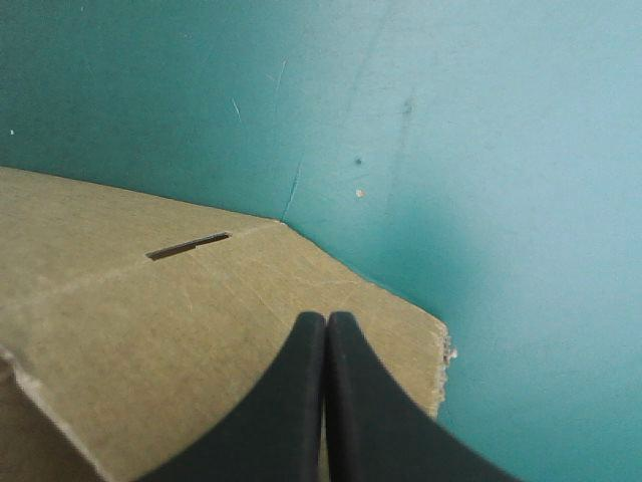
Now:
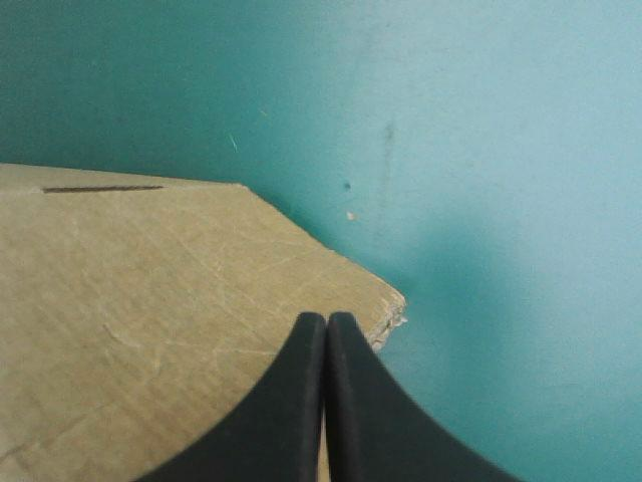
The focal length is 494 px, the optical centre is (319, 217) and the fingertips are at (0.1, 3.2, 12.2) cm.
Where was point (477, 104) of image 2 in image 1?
[505, 83]
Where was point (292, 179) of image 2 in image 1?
[301, 153]
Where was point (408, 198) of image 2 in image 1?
[423, 177]
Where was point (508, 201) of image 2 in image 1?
[527, 187]
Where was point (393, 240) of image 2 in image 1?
[403, 221]
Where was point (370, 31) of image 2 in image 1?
out of view
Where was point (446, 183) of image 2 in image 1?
[465, 164]
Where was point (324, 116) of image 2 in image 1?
[339, 87]
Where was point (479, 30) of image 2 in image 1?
[512, 4]
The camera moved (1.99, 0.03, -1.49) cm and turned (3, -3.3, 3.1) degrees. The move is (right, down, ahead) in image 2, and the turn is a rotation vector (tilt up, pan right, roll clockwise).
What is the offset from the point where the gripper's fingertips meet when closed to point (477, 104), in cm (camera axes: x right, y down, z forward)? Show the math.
Match in image 1: (505, 83)
Lens distortion: small
With the camera's turn undone = (505, 83) rotated by (-3, 3.3, -3.1) degrees = (528, 97)
Shift in x = 528 - 477 = 51 px
Pixels from centre = 528 - 319 = 209 px
Depth = (focal length * move right - pixels from centre * move ahead) / shift = (494 * 1.99 - 209 * (-1.49)) / 51 = (983.06 - (-311.41)) / 51 = 1294.47 / 51 = 25.4 cm
Right of the camera = (x - centre x) * depth / focal length = (477 - 319) * 25.4 / 494 = 8.1 cm
Down from the camera = (y - centre y) * depth / focal length = (104 - 217) * 25.4 / 494 = -5.8 cm
Offset = (right, down, depth) - fingertips = (8.1, -5.8, 25.4) - (0.1, 3.2, 12.2) = (8.0, -9.0, 13.2) cm
If I closed now, would that point be between the fingertips? no
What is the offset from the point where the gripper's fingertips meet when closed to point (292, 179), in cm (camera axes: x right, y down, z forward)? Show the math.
Match in image 1: (301, 153)
Lens distortion: small
With the camera's turn undone = (301, 153) rotated by (-3, 3.3, -3.1) degrees = (327, 179)
Shift in x = 327 - 292 = 35 px
Pixels from centre = 327 - 319 = 8 px
Depth = (focal length * move right - pixels from centre * move ahead) / shift = (494 * 1.99 - 8 * (-1.49)) / 35 = (983.06 - (-11.92)) / 35 = 994.98 / 35 = 28.4 cm
Right of the camera = (x - centre x) * depth / focal length = (292 - 319) * 28.4 / 494 = -1.6 cm
Down from the camera = (y - centre y) * depth / focal length = (179 - 217) * 28.4 / 494 = -2.2 cm
Offset = (right, down, depth) - fingertips = (-1.6, -2.2, 28.4) - (0.1, 3.2, 12.2) = (-1.7, -5.4, 16.2) cm
If I closed now, would that point be between the fingertips? no
